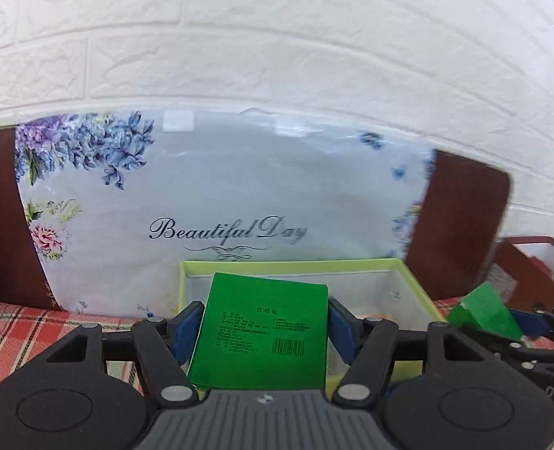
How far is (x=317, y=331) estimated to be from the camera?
126 millimetres

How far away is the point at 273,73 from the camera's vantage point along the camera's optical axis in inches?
10.63

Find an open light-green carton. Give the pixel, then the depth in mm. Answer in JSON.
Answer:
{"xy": [386, 285], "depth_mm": 391}

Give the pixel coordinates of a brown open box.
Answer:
(543, 271)

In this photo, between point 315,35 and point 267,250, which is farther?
point 267,250

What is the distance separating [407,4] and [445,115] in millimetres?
149

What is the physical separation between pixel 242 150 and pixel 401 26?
0.233 meters

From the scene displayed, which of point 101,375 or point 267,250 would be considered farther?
point 267,250

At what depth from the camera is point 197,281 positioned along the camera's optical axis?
32.9 cm

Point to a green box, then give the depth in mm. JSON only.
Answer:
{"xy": [265, 335], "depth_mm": 125}

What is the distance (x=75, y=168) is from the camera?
0.246 meters

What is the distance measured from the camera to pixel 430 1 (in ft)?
0.813

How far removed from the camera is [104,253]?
29.6cm

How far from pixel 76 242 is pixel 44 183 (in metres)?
0.076

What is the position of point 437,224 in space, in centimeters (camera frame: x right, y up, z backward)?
(22.4, 0.2, -37.5)

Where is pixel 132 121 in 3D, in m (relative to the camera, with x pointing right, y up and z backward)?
(-0.133, 0.097, -0.245)

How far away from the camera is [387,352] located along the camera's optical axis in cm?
8.2

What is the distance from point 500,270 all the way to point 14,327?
0.797m

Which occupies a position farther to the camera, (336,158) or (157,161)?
(336,158)

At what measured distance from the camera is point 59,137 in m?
0.229
